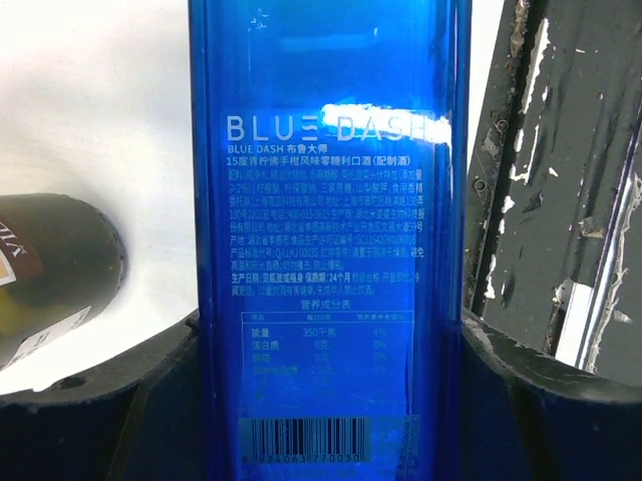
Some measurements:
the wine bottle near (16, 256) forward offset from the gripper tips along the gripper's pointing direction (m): 0.02
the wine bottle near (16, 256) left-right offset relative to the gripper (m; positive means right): -0.12
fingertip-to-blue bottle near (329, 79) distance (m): 0.08
